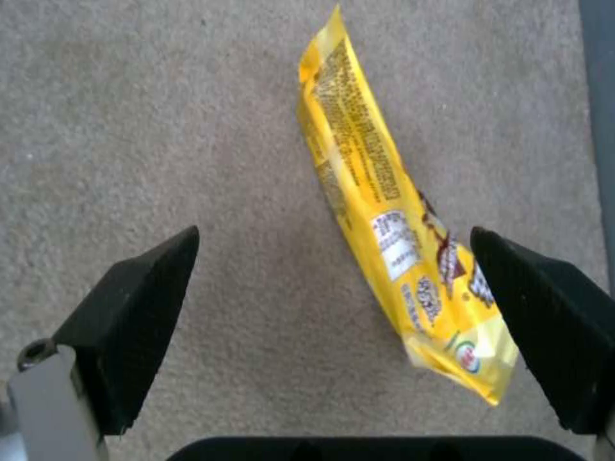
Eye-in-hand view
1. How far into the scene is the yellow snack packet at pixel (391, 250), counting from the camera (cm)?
19.2
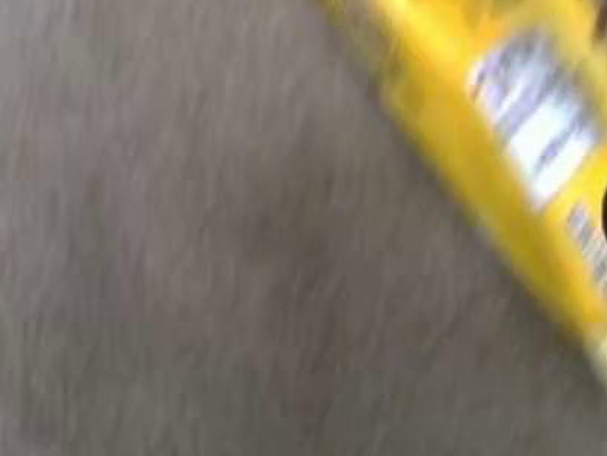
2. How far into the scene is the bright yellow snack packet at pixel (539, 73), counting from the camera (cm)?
18.2
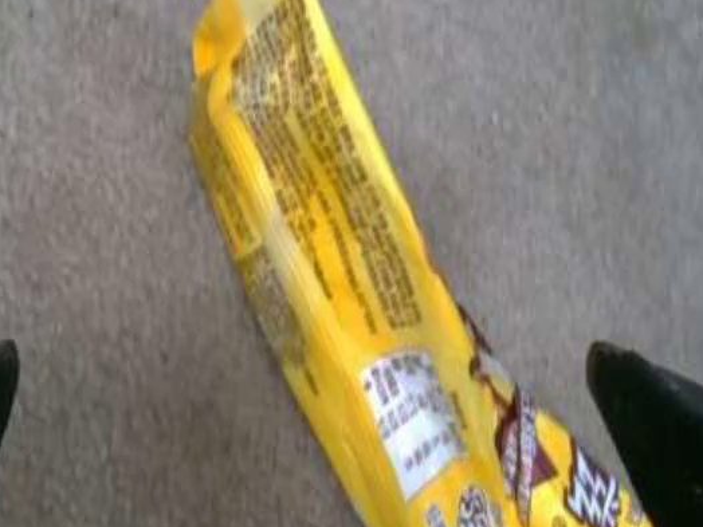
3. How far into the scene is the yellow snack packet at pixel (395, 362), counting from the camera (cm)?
18.5
